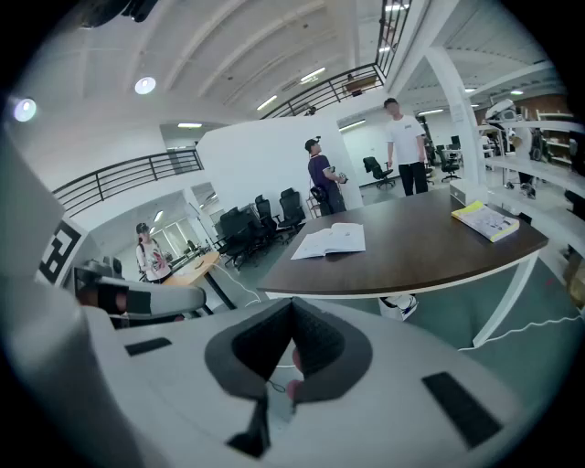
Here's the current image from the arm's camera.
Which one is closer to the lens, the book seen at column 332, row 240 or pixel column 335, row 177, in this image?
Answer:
The book seen at column 332, row 240
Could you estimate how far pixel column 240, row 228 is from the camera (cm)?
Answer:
285.2 cm
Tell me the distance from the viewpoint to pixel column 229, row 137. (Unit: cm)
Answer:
320.7 cm
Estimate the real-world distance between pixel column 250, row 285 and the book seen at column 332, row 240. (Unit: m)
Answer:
1.825 m
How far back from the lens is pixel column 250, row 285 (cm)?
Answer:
204.3 cm
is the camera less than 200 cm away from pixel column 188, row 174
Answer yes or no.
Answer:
No
